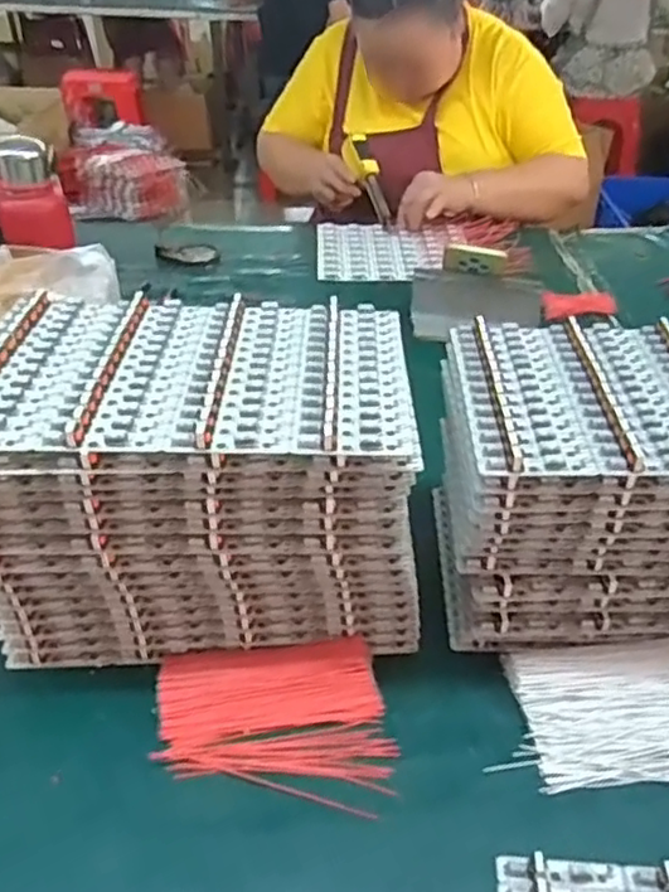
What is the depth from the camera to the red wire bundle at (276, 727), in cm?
52.4
